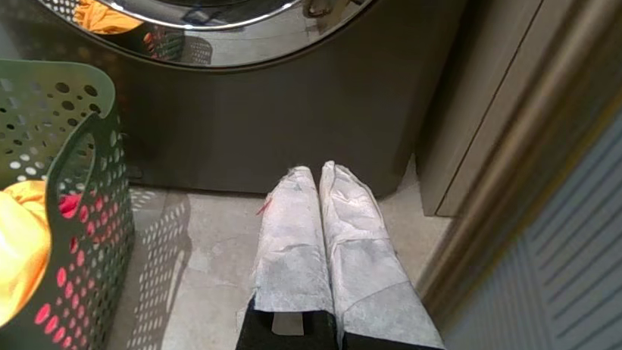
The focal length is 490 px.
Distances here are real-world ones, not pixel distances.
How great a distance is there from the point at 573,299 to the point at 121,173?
554mm

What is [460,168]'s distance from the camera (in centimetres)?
80.2

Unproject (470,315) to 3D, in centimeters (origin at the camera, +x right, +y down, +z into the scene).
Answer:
(13.8, 12.3, 42.9)

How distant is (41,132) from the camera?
0.702 metres

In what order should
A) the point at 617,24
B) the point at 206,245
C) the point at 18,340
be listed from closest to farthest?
the point at 617,24 < the point at 18,340 < the point at 206,245

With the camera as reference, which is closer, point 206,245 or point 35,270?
point 35,270

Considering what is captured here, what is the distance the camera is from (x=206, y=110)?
725 mm

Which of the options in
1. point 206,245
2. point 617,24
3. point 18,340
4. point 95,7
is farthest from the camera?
point 206,245

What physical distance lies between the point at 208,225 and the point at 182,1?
0.389m

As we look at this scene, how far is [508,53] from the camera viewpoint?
0.643 metres

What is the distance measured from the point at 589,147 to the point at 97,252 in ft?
1.732

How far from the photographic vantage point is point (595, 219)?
0.275m

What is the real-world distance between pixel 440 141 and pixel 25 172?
67.8 centimetres

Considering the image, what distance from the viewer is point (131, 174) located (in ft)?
2.790

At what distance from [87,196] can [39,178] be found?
29.4 cm

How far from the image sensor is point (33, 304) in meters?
0.434

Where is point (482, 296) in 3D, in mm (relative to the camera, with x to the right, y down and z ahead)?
(141, 101, 409)

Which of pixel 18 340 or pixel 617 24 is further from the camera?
pixel 18 340

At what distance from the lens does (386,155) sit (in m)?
0.806

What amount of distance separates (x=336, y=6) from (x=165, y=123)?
32.1cm

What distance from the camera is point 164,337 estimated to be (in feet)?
2.335

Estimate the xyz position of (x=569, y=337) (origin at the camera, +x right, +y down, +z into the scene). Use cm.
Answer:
(14.5, 9.2, 28.0)
